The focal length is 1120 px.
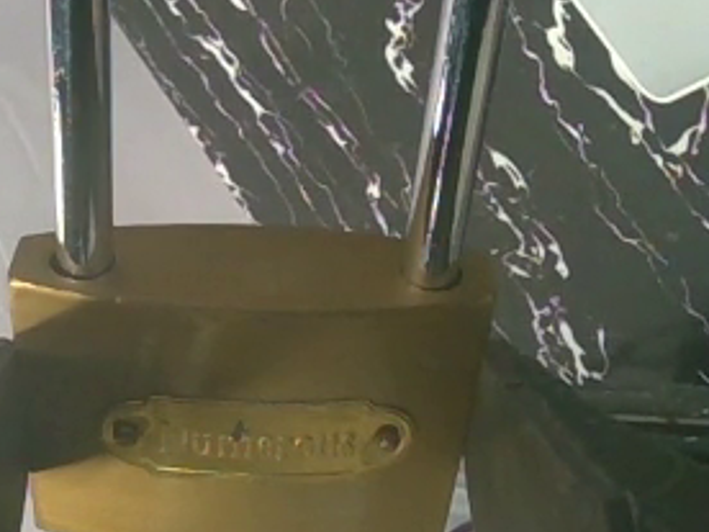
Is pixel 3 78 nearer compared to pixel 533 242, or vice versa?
pixel 533 242

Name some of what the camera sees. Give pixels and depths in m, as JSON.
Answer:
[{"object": "chrome U-shaped shackle", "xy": [437, 165], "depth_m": 0.125}]

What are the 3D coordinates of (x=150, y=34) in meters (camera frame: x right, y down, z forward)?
(-0.137, -0.154, 0.731)

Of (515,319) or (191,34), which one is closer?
(515,319)

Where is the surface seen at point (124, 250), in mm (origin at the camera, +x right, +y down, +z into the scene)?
(-28, -2, 133)

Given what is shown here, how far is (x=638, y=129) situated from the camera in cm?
48.3

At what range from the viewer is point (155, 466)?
13.9 centimetres

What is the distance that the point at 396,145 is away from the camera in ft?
2.01

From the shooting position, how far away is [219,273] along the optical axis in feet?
0.43

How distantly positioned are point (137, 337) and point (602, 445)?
54 mm

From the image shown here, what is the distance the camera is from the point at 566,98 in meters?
0.50

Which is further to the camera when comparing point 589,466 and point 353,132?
point 353,132

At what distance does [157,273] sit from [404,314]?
0.03 m

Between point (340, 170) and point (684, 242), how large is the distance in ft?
0.75

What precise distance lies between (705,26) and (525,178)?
0.540 ft

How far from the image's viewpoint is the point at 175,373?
0.430 feet

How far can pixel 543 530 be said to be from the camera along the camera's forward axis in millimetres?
113

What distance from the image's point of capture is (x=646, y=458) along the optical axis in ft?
0.34
